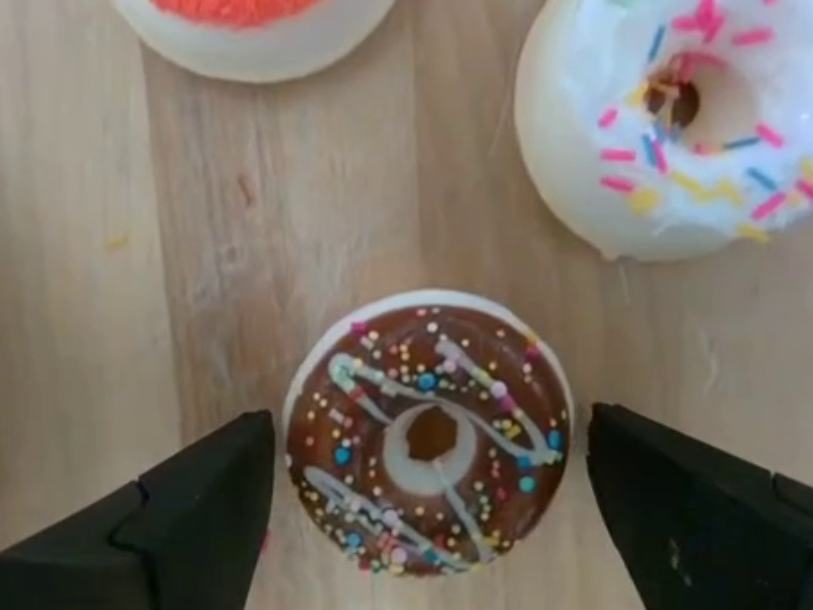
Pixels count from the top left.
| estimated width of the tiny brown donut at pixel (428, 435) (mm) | 44 |
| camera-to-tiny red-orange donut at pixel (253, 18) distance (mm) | 77 |
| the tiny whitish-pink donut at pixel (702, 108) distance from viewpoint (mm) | 87 |
